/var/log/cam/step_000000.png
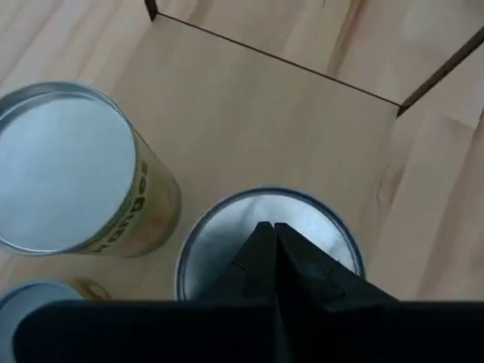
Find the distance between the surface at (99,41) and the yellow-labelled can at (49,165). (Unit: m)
0.219
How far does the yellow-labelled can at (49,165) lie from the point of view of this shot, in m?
0.130
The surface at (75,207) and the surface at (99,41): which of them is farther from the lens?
surface at (99,41)
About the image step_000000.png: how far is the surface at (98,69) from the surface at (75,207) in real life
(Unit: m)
0.213
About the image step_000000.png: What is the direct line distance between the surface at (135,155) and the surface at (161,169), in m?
0.050
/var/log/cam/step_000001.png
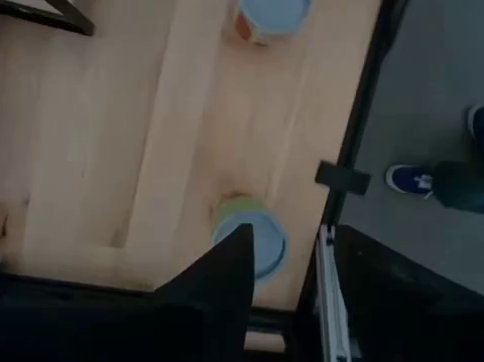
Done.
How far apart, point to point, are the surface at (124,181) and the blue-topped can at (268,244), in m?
0.160
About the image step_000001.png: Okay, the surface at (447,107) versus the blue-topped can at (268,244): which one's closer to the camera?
blue-topped can at (268,244)
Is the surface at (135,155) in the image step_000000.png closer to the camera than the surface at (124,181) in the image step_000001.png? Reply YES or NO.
YES.
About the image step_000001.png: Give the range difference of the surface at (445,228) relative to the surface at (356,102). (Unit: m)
0.818
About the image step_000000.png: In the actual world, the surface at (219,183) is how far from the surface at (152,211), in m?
0.073
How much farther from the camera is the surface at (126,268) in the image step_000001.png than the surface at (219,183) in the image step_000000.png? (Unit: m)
0.126
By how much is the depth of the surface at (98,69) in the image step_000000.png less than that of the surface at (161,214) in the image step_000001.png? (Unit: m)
0.053
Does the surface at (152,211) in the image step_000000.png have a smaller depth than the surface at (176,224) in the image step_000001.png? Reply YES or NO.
YES.
